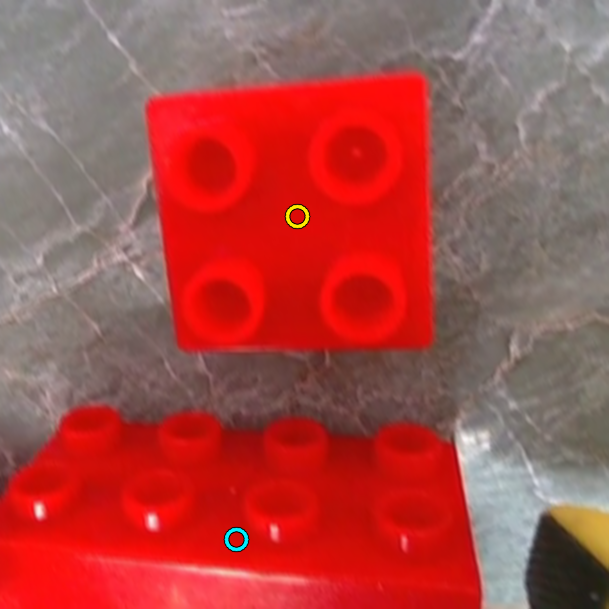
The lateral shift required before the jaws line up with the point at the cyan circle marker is 0.001m left.
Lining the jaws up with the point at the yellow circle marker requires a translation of 0.006m right and 0.043m up.
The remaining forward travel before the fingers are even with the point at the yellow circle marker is 0.007m.
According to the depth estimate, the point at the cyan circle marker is 0.086m from the camera.
